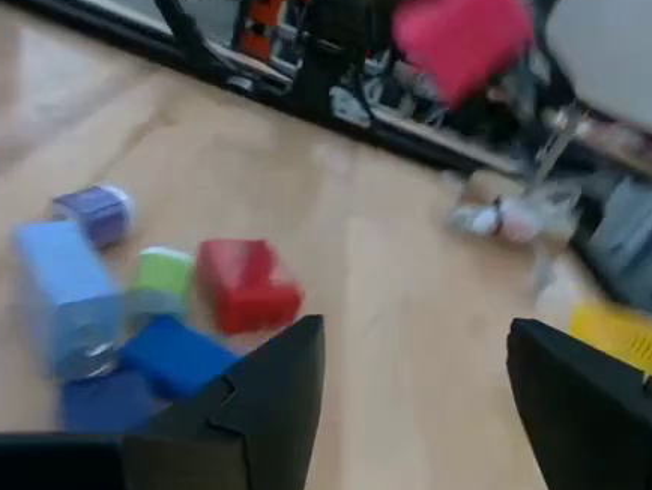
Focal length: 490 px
- Would the red block at pixel (250, 286) have to shift right in the image to move horizontally toward the light blue block at pixel (72, 302)?
A: no
B: yes
- A
- Looking through the wrist camera, on which side of the gripper would you not find the red block at pixel (250, 286): left or right?
A: right
B: left
- A
